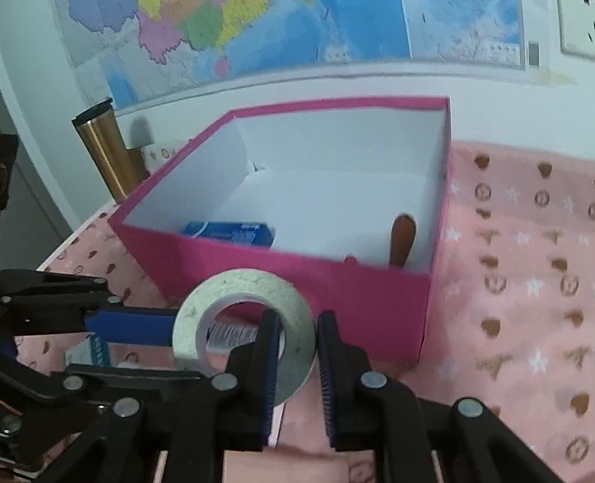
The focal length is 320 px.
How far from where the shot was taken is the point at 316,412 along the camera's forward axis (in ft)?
0.655

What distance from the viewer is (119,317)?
124mm

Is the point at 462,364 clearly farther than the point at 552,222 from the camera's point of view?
No

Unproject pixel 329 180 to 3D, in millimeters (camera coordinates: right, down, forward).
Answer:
(41, -78, 402)

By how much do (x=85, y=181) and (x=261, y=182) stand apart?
2.981ft

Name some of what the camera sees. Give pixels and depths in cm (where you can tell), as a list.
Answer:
- roll (243, 333): 25.1 cm
- box (309, 299)
- gold tumbler (106, 153): 48.5 cm
- brown wooden handle (402, 238): 28.6 cm
- blue packet (231, 231): 33.1 cm
- pink patterned cloth (568, 304): 19.2 cm

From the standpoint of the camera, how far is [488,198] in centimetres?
31.8

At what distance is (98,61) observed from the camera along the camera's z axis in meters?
0.519

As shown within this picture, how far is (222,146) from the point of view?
1.338 ft

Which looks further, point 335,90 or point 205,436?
point 335,90

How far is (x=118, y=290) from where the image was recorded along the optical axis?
35.0 cm

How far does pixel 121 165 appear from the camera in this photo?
517 mm

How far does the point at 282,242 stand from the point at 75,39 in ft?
2.353

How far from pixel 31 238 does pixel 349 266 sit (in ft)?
5.099

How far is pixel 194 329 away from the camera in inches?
4.72

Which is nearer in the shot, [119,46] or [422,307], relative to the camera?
[422,307]

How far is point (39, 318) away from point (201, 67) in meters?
0.444

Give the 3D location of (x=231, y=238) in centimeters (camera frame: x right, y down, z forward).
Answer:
(-6.7, -0.3, 32.1)
